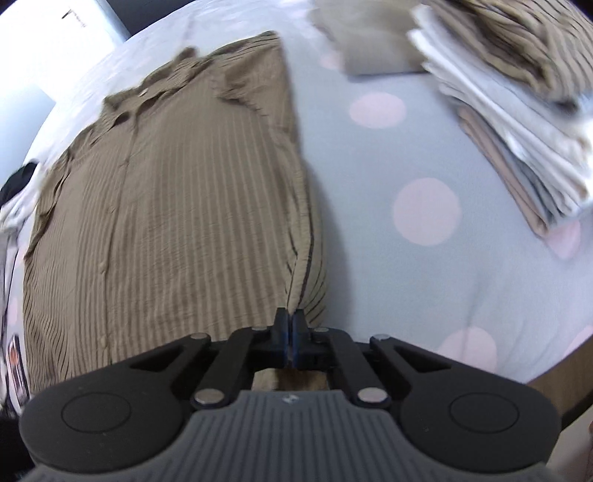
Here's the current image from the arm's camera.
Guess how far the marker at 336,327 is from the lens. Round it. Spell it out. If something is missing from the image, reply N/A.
N/A
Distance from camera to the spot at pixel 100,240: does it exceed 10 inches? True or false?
True.
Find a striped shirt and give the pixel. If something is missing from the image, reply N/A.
166,208
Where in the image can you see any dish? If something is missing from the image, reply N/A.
N/A
